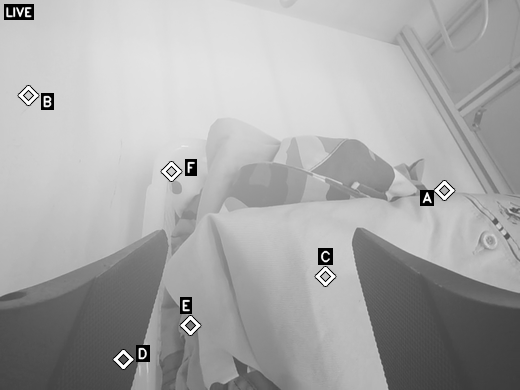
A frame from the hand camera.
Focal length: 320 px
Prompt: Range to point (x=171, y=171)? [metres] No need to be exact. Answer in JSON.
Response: {"estimate_m": 0.34}

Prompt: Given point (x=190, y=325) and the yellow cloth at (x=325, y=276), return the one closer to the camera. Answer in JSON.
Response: {"estimate": "yellow cloth at (x=325, y=276)"}

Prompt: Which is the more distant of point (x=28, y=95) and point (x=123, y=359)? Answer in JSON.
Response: {"estimate": "point (x=28, y=95)"}

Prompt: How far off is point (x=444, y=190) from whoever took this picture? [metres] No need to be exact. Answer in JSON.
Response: {"estimate_m": 0.66}

